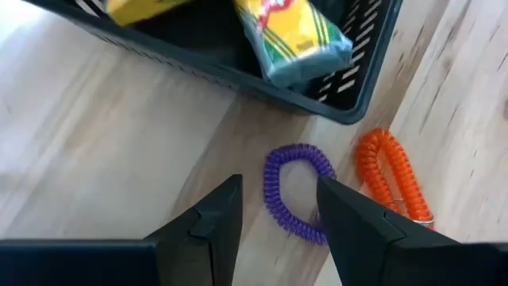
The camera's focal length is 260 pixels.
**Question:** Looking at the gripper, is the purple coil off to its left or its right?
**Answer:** right

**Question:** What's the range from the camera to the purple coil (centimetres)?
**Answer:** 14.1 cm

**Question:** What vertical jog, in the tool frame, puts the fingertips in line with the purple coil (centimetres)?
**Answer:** 0.3 cm up

